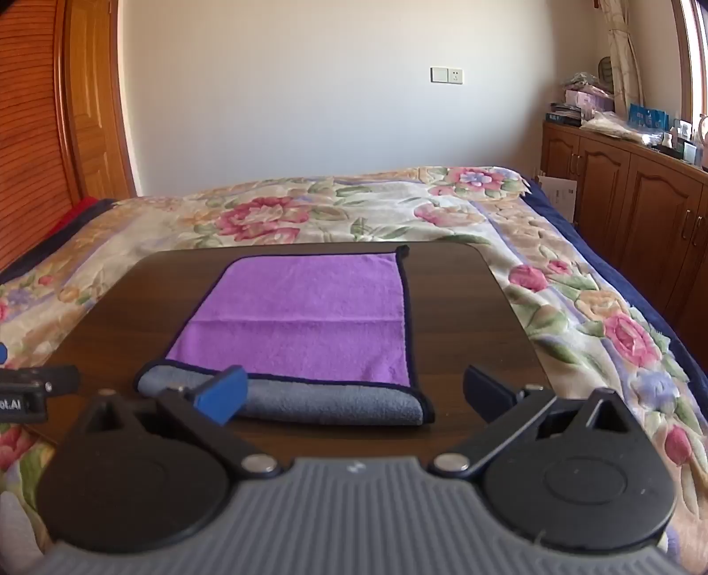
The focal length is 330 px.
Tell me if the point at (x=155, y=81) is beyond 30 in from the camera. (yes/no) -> yes
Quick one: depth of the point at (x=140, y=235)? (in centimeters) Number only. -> 74
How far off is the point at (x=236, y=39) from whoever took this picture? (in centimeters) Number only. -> 131
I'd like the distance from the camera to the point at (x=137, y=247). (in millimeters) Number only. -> 678
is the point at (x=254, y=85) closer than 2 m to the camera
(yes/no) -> yes
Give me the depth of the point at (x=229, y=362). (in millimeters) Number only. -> 332
